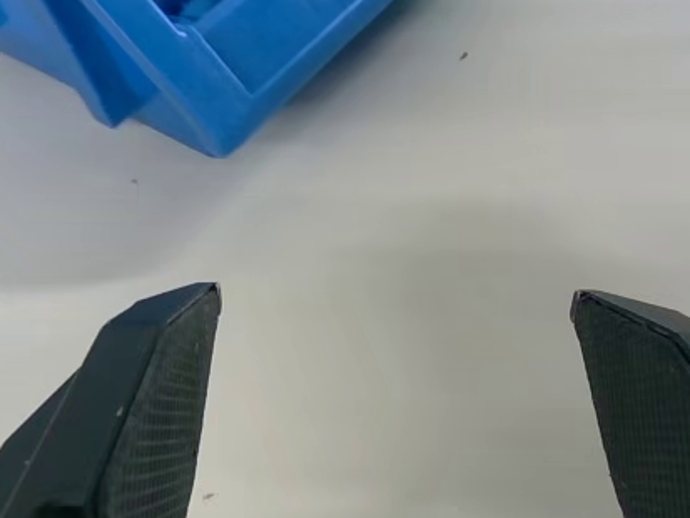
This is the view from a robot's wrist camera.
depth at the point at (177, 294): 9 centimeters
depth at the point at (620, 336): 9 centimeters
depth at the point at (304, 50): 17 centimeters
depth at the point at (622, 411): 8 centimeters
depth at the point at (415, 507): 11 centimeters
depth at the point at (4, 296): 18 centimeters
